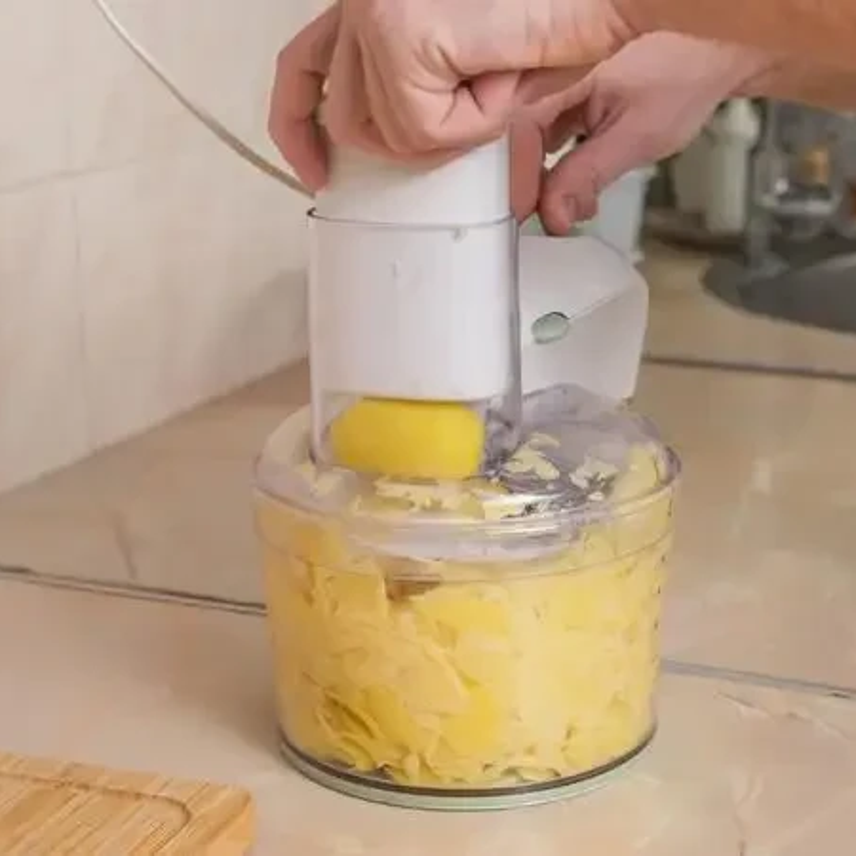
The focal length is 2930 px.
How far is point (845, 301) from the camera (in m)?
2.400
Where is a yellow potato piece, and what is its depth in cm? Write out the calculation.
Pixel: (409, 438)
Edges: (328, 434), (486, 442)
Size in the image = √((486 − 328)² + (442 − 434)²) = 158 px
Physical size ≈ 6.6 cm
Depth = focal length × physical size / size in the image = 2930 × 6.6 / 158 = 122.4 cm
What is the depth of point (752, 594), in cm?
148.3
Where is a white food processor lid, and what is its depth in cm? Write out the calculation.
Pixel: (499, 501)
Edges: (267, 497), (678, 466)
Size in the image = √((678 − 267)² + (497 − 466)²) = 412 px
Physical size ≈ 17.4 cm
Depth = focal length × physical size / size in the image = 2930 × 17.4 / 412 = 123.7 cm
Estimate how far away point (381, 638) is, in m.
1.224
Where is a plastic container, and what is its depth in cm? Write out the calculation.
Pixel: (468, 611)
Edges: (278, 702), (670, 512)
Size in the image = √((670 − 278)² + (702 − 512)²) = 436 px
Physical size ≈ 18.4 cm
Depth = focal length × physical size / size in the image = 2930 × 18.4 / 436 = 123.7 cm
